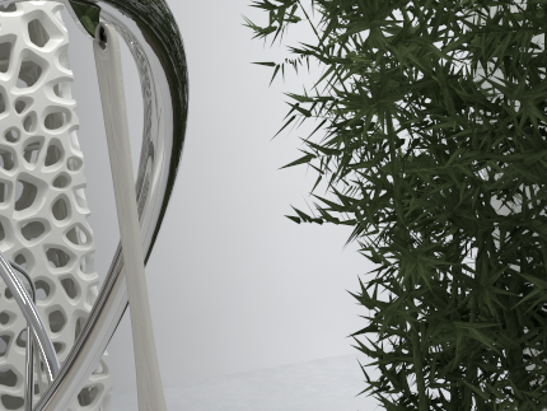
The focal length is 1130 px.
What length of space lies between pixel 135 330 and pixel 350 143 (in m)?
3.62

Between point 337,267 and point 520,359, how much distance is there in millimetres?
5030

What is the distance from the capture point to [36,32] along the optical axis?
21.1ft

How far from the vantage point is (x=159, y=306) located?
8.37 metres

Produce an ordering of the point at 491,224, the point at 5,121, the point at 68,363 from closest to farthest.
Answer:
the point at 68,363 → the point at 491,224 → the point at 5,121

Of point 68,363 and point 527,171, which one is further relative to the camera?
point 527,171

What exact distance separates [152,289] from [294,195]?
1298mm

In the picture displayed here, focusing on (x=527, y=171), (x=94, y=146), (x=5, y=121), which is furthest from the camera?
(x=94, y=146)

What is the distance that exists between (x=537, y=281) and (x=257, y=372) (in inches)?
214

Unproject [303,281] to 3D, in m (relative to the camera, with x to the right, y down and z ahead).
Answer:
(0.22, 0.58, 8.68)

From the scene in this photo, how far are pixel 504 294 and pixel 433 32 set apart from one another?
1.06 metres

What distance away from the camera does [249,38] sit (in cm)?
851

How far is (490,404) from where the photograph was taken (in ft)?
15.6

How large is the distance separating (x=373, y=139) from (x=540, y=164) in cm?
195

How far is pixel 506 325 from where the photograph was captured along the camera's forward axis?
147 inches

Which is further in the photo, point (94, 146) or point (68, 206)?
point (94, 146)

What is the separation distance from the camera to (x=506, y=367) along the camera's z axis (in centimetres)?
369

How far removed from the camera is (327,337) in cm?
875

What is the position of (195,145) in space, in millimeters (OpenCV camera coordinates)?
(-583, -446, 8413)

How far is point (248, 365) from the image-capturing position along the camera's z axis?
8578 millimetres

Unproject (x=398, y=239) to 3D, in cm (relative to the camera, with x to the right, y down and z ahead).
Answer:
(36, 10, 337)

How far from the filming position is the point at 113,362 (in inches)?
326

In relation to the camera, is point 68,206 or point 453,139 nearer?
point 453,139
